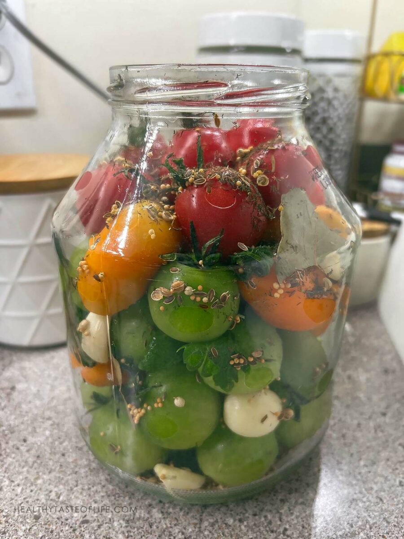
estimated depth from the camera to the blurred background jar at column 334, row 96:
56.9 cm
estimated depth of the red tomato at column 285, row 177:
34.1 cm
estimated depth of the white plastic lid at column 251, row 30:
50.3 cm
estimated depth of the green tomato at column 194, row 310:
31.2 cm
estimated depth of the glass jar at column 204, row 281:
31.3 cm
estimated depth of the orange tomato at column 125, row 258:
32.3 cm
